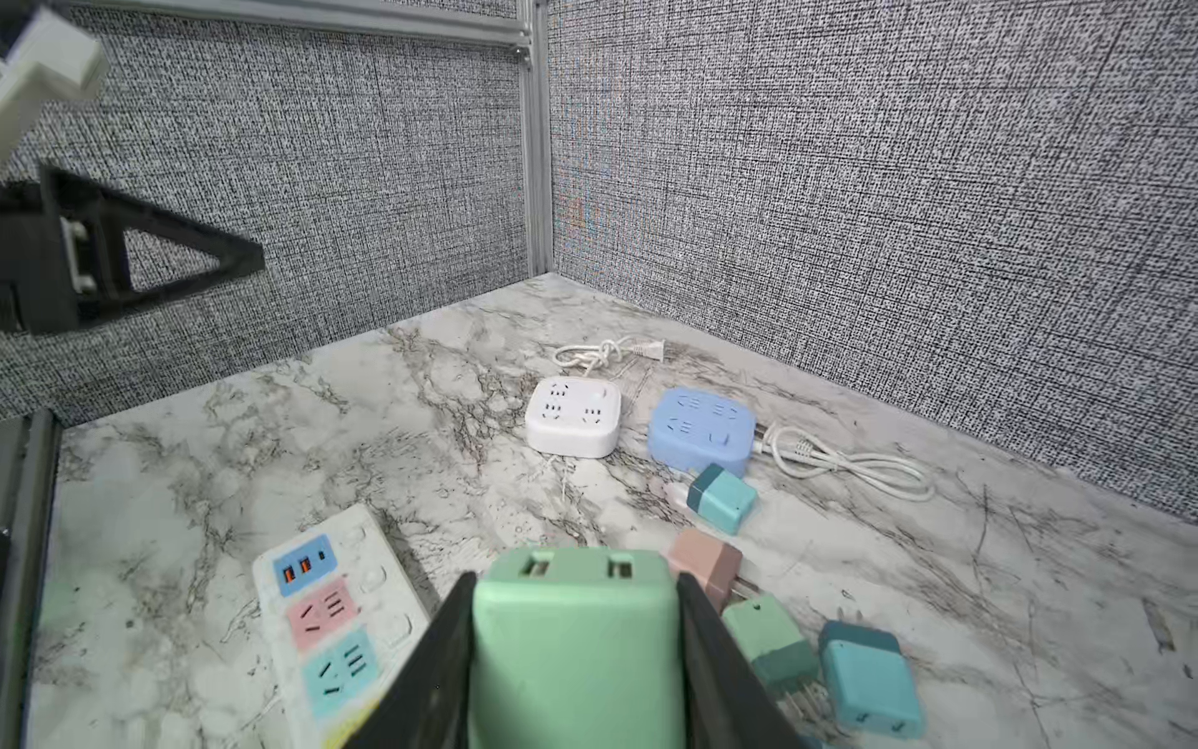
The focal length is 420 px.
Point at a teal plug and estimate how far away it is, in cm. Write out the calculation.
Location: (867, 672)
Edges: (829, 692), (910, 669)
Span in the image = √((910 − 829)² + (692 − 669)²) = 84 px
Physical span ≈ 4.8 cm
Depth = focal length × physical span / span in the image = 420 × 4.8 / 84 = 24.0 cm
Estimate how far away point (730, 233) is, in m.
0.627
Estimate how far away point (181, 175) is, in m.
0.506
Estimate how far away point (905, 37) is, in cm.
42.7
